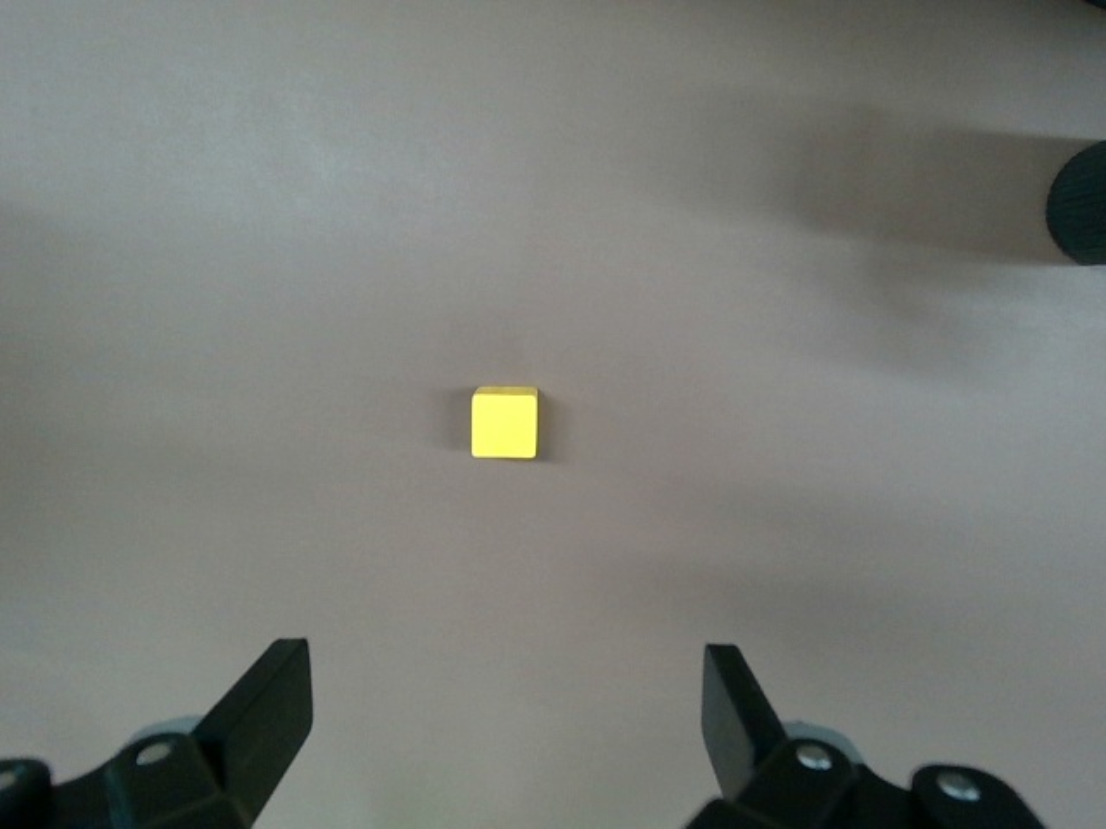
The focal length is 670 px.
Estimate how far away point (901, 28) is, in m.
0.506
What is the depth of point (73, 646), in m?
0.606
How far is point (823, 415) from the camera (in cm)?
55.8
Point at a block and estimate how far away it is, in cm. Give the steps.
Position in the image: (507, 423)
Opposite edges: (470, 423), (540, 423)
Apparent size = 540 − 470 = 70 px
Physical size ≈ 5.3 cm
Distance = focal length × physical size ÷ apparent size = 670 × 5.3 ÷ 70 = 50.7 cm
